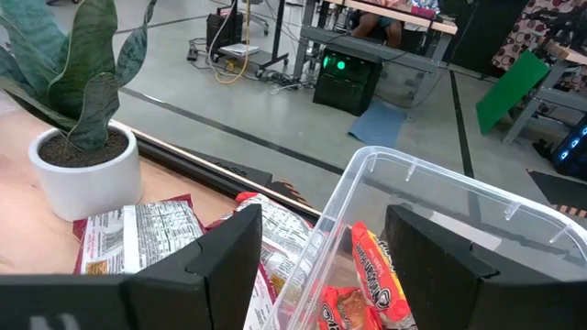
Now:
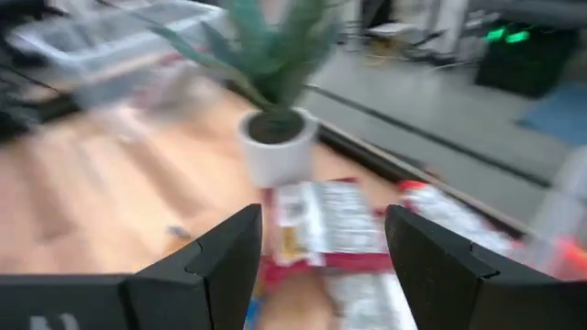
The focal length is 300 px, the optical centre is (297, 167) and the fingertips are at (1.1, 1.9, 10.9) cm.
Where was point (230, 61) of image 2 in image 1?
[4, 68]
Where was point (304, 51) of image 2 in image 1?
[109, 61]
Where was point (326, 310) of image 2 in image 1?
out of view
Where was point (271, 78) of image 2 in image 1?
[66, 89]
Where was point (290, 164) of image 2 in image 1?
[108, 188]
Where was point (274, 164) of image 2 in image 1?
[85, 190]
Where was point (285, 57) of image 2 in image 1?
[81, 65]
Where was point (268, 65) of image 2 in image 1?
[57, 73]
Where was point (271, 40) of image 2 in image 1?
[61, 45]
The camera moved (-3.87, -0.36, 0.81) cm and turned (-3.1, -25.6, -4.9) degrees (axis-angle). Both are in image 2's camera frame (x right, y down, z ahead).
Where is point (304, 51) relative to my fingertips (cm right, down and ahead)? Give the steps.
In image 1: (109, 61)
Lens distortion: small, but there's too little parallax to triangulate reliably
Estimated depth ≈ 28.3 cm
Right of the camera = (x - centre x) * depth / focal length = (304 - 297) * 28.3 / 300 = 0.7 cm
Down from the camera = (y - centre y) * depth / focal length = (51 - 167) * 28.3 / 300 = -10.9 cm
From the fingertips = (right, down, depth) - fingertips = (0.7, -10.9, 28.3) - (1.1, 1.9, 10.9) = (-0.4, -12.8, 17.4) cm
Between the fingers? no
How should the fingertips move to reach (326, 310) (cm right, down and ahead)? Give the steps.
In image 1: out of view, so can't triangulate
Estimated depth ≈ 27.4 cm
Right of the camera = (x - centre x) * depth / focal length = (326 - 297) * 27.4 / 300 = 2.6 cm
Down from the camera = (y - centre y) * depth / focal length = (310 - 167) * 27.4 / 300 = 13.1 cm
From the fingertips = (right, down, depth) - fingertips = (2.6, 13.1, 27.4) - (1.1, 1.9, 10.9) = (1.5, 11.2, 16.5) cm
Between the fingers? no
